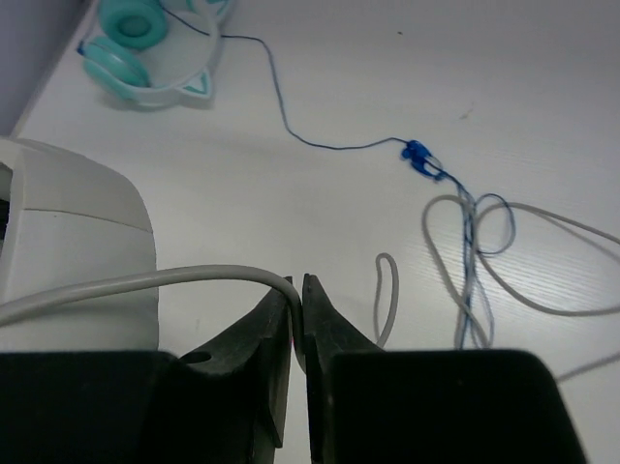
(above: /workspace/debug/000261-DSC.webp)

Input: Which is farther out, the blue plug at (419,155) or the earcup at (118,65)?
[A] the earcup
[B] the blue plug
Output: [A]
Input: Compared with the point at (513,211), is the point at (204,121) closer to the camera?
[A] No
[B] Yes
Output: [A]
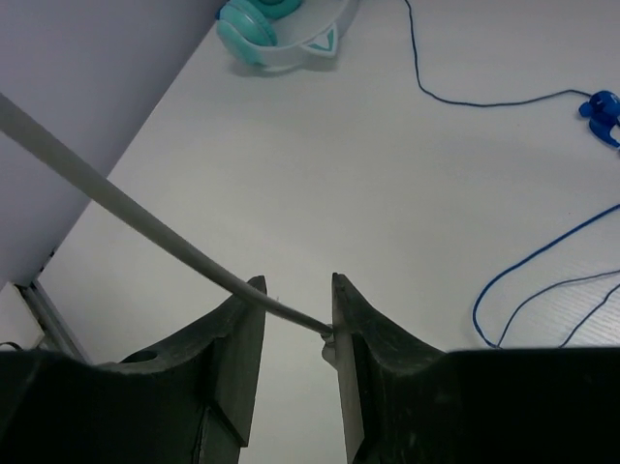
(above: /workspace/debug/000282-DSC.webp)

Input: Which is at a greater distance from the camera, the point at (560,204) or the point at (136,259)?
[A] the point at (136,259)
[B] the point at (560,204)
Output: [A]
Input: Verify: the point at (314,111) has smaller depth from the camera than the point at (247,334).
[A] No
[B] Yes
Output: [A]
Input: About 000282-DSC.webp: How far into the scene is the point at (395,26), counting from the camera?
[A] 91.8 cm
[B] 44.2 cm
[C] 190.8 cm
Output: [B]
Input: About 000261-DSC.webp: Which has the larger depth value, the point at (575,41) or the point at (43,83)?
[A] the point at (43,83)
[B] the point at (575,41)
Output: [A]
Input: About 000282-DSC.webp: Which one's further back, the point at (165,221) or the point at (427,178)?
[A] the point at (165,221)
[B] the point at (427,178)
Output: [A]
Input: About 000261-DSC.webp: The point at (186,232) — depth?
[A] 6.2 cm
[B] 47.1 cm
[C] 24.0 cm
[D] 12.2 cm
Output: [B]
